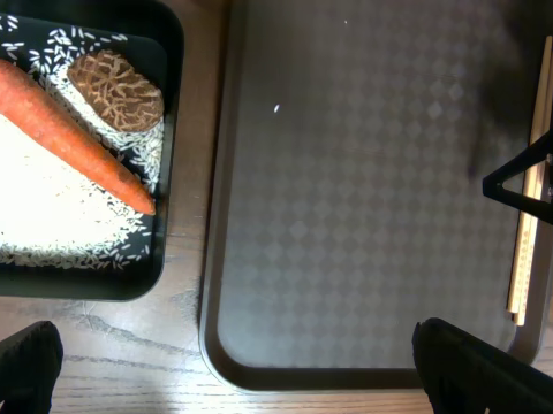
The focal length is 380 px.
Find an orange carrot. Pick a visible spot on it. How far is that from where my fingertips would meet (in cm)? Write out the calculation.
Where the fingertips would meet: pixel (235, 339), depth ≈ 9.5 cm
Orange carrot: pixel (17, 97), depth ≈ 22.2 cm
Ahead = object depth − fingertip depth = 22.2 − 9.5 = 12.7 cm
Right of the fingertips ≈ -13.1 cm
Down from the fingertips ≈ -10.0 cm
Straight-line distance = √(ahead² + right² + down²) = √(12.7² + (-13.1)² + (-10.0)²) = 20.8 cm
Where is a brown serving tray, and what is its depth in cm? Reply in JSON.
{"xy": [363, 239], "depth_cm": 30.0}
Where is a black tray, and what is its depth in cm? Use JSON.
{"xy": [137, 18], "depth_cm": 24.7}
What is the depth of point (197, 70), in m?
0.268
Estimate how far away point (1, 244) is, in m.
0.251
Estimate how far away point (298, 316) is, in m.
0.294
